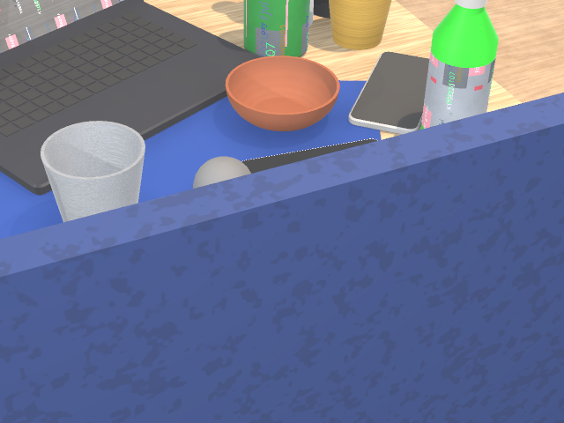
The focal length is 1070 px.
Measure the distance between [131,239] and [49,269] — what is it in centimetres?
3.0

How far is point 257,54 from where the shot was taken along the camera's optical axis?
119.8 cm

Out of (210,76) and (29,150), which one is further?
(210,76)

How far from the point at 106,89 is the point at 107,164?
0.185 metres

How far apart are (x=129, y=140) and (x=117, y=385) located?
0.551m

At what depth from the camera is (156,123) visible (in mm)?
1075

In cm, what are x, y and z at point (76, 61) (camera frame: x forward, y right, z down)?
(116.9, -22.7, -16.5)

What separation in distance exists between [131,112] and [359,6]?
28.8 centimetres

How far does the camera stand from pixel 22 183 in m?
1.000

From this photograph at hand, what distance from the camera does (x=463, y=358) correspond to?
0.505m

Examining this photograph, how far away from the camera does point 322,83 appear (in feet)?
3.682

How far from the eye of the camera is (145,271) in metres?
0.384

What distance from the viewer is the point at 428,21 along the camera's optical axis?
2790mm

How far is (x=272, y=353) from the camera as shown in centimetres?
44.2

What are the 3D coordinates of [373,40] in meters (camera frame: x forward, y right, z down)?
(1.228, 0.105, -0.196)

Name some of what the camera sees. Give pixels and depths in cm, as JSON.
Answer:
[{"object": "phone", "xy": [393, 94], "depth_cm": 113.8}, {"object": "laptop", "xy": [57, 71], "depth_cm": 115.1}, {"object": "bowl", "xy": [282, 92], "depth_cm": 113.8}, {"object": "cup", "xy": [93, 159], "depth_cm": 96.2}]
